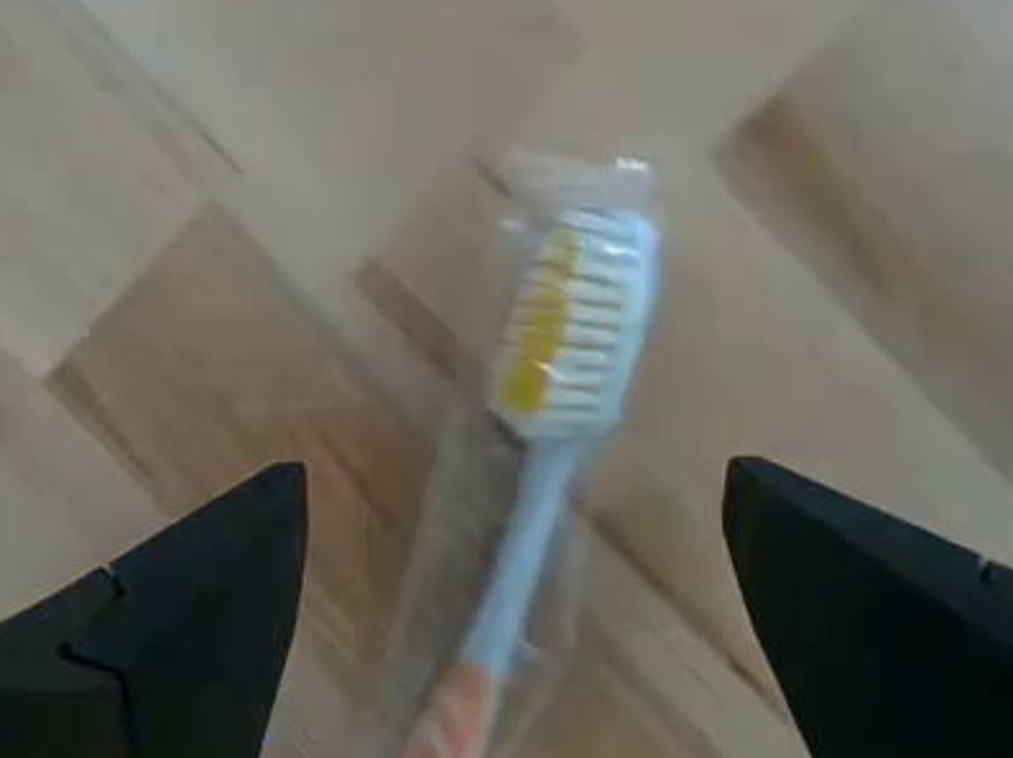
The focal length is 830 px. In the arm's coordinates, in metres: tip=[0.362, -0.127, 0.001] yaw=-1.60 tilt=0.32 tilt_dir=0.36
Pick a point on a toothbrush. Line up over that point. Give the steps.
Toothbrush: pixel (580, 312)
Where the gripper would land: (533, 473)
Error right in the picture ≈ 0.006 m
Error up in the picture ≈ 0.023 m
Picture right, in the arm's axes = (cos(yaw), sin(yaw)) = (cos(-1.60), sin(-1.60)) = (-0.029, -1.000)
Picture up, in the arm's axes = (-sin(yaw), cos(yaw)) = (1.000, -0.029)
Move = error right * picture right + error up * picture up = 0.006 * (-0.029, -1.000) + 0.023 * (1.000, -0.029) = (0.023, -0.007) m
New position = tip + move = (0.362, -0.127) + (0.023, -0.007) = (0.385, -0.134) m
Distance to move = sqrt(0.023^2 + (-0.007)^2) = 0.024 m
Lined up already (within 0.02 m)? 0.024 >= 0.02, so no
